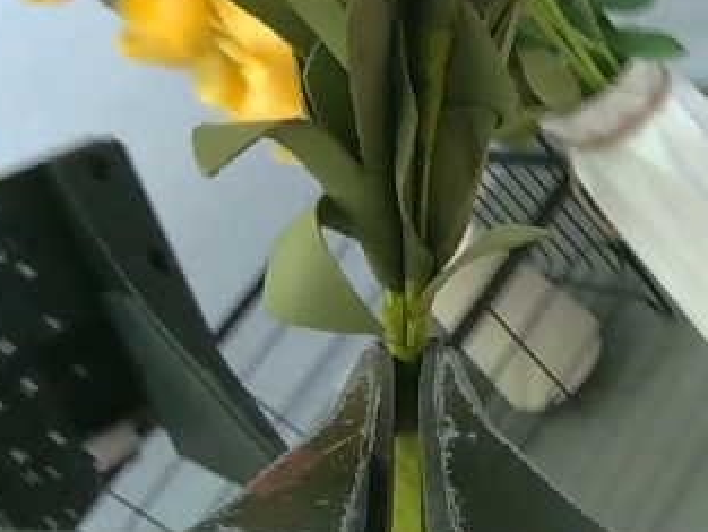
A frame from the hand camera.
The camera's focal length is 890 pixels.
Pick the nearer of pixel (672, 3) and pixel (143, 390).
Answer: pixel (143, 390)
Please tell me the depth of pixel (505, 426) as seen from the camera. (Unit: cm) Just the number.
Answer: 67.6
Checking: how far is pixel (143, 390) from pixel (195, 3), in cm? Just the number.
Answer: 13.5
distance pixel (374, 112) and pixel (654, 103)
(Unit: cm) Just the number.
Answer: 32.5
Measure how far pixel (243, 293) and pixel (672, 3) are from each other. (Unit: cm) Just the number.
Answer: 49.2
